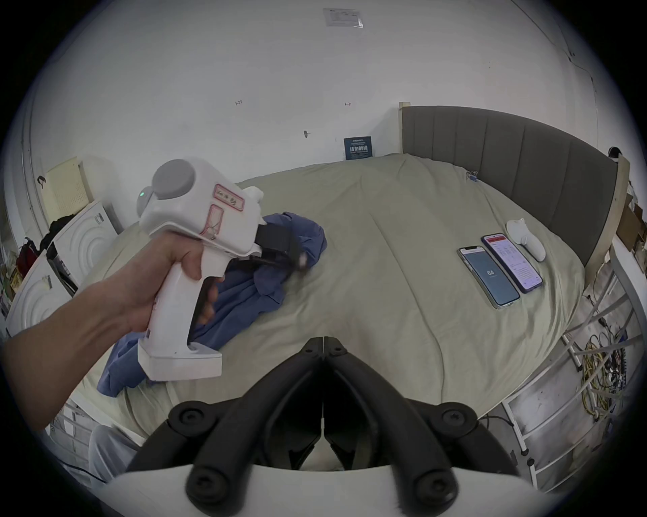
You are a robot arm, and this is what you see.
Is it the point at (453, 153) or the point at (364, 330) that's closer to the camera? point at (364, 330)
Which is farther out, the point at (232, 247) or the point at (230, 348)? point at (230, 348)
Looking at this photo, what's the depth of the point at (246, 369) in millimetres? 207
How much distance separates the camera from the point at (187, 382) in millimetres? 187
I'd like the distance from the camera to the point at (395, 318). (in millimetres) 239
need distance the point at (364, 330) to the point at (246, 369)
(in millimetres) 161
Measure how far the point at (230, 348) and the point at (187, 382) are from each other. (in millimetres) 91
